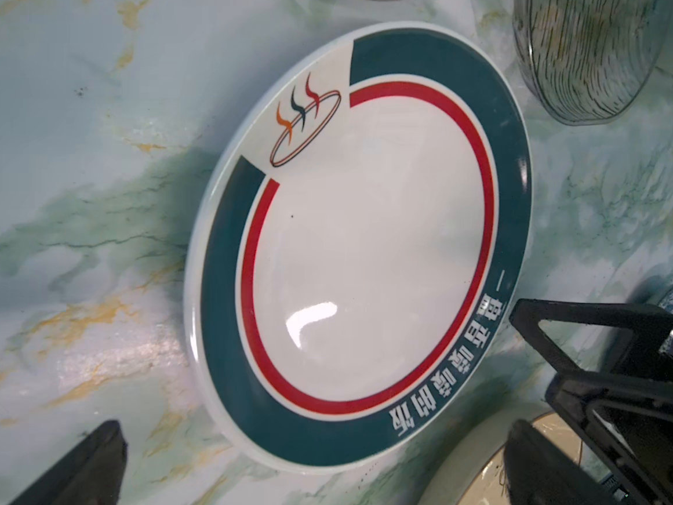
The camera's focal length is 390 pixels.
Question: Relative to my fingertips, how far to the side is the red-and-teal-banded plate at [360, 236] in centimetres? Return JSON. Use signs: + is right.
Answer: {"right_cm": 2.4}

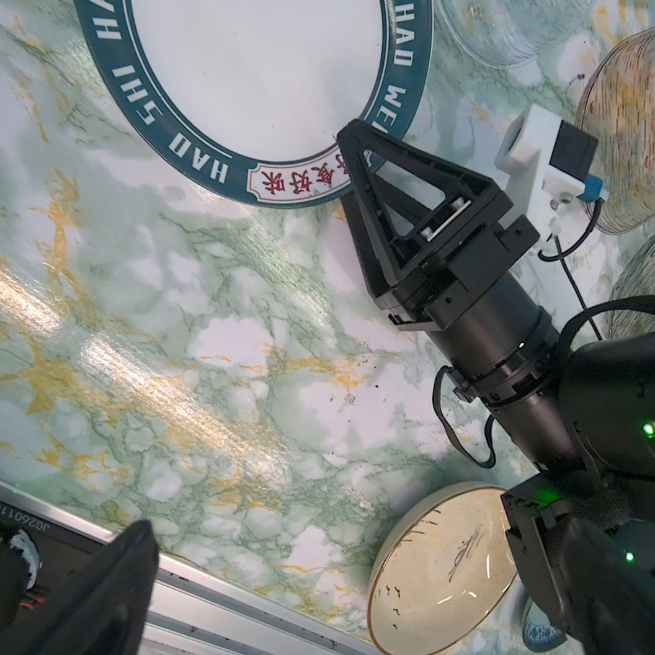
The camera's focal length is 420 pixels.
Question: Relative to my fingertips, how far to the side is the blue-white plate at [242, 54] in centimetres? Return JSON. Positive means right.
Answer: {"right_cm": -5.9}

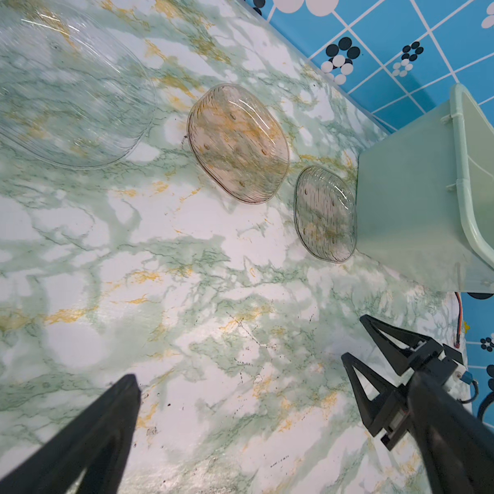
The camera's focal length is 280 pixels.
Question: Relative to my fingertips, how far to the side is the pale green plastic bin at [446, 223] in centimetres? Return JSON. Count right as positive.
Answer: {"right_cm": 23.5}

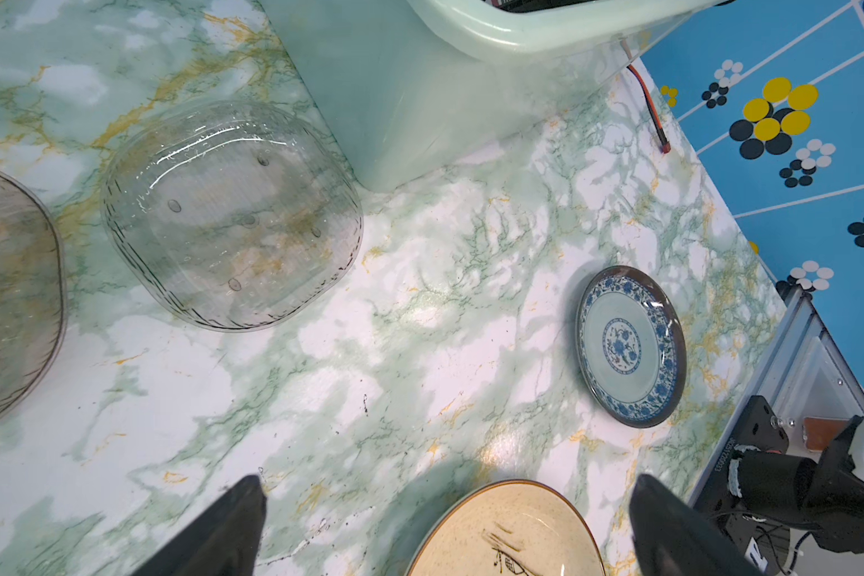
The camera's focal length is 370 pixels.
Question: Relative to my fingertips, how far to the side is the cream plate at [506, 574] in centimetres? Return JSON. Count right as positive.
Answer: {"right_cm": 5.1}

